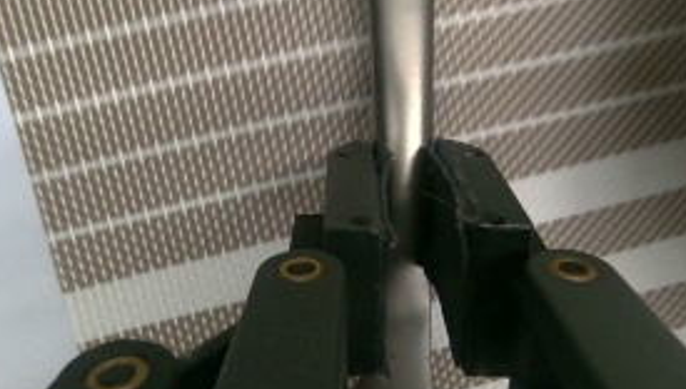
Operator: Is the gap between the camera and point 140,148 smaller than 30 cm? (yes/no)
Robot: yes
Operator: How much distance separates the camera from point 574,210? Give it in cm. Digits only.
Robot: 12.7
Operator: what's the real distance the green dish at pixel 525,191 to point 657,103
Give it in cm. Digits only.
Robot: green dish not visible
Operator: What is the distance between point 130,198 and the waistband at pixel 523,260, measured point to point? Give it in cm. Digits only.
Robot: not visible
